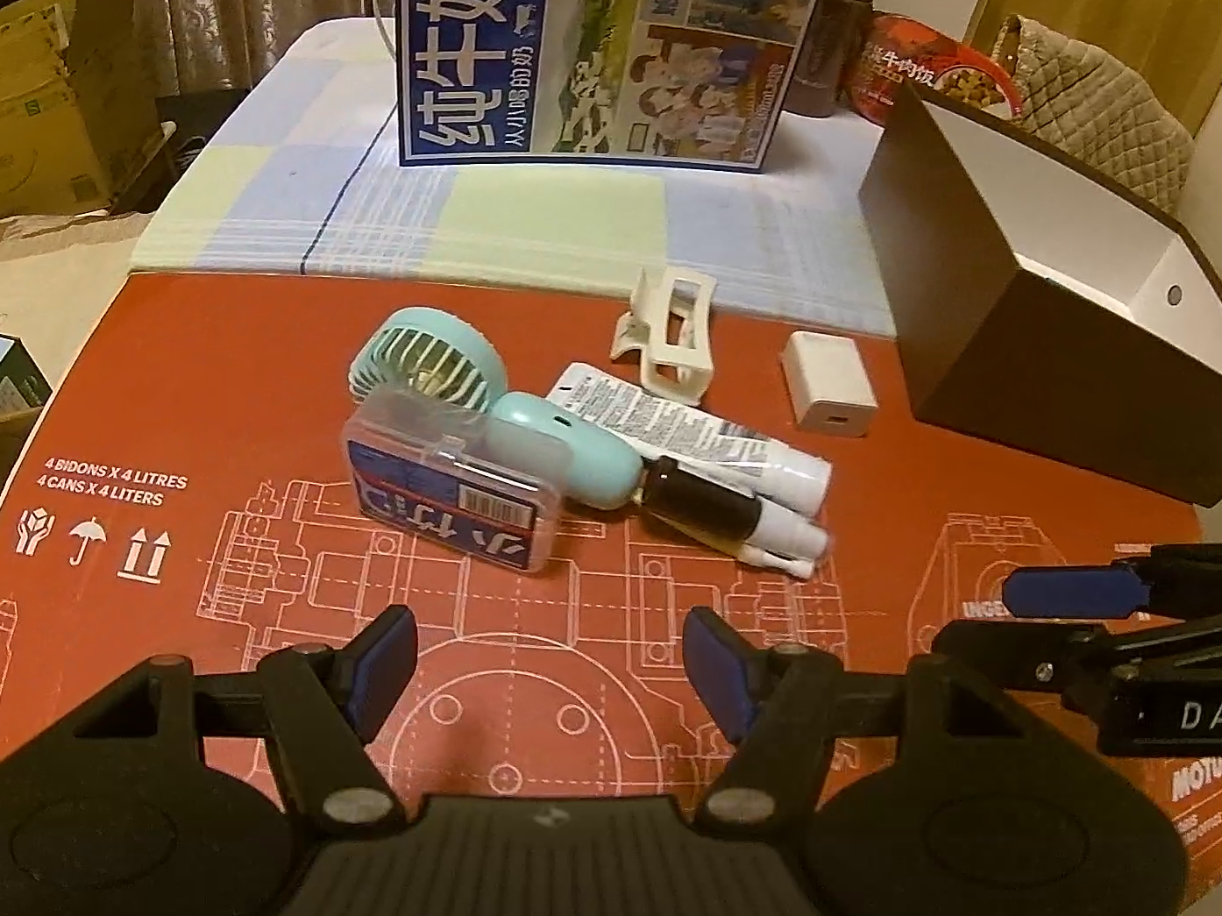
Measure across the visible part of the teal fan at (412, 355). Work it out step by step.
Actual span: about 5.9 cm
Edge pixels: (361, 351), (503, 364)
Span in the image = sqrt((503 - 361)^2 + (364 - 351)^2) = 143 px
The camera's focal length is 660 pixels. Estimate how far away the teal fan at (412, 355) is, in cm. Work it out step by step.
Depth = focal length * actual span / span in the image = 660 * 5.9 / 143 = 27.2 cm
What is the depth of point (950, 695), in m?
0.077
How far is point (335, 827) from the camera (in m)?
0.058
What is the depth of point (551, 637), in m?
0.252
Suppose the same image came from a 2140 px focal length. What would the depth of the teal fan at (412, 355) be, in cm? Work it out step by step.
Depth = focal length * actual span / span in the image = 2140 * 5.9 / 143 = 88.3 cm
